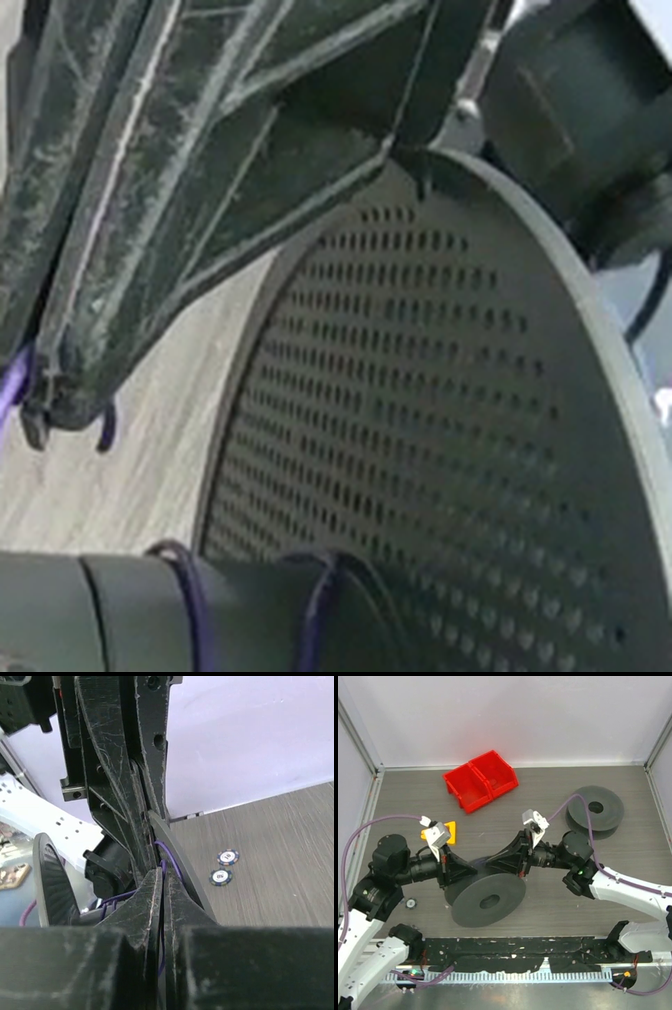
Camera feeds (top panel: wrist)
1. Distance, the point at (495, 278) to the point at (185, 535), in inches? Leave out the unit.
13.6
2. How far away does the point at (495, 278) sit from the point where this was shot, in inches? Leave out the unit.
6.6
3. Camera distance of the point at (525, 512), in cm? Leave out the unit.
15.3
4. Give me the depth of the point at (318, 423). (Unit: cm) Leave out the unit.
20.1
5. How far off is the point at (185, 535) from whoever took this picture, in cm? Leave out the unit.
49.7
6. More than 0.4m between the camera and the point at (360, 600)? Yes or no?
No.
